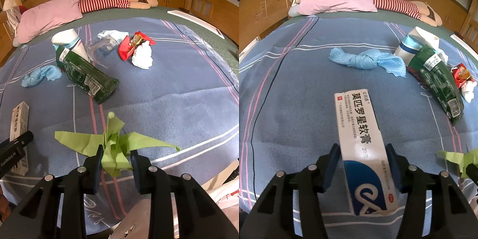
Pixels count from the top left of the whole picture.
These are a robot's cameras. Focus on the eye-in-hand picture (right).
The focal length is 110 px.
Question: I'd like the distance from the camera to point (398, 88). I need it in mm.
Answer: ~168 mm

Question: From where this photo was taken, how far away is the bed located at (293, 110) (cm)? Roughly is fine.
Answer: ~14 cm

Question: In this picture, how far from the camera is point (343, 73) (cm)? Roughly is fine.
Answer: ~17 cm

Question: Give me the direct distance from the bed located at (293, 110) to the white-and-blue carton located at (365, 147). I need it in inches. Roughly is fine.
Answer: ~4 in

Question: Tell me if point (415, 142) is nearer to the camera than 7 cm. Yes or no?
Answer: no

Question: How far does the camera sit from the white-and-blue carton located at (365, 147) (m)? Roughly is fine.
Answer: ~0.10 m

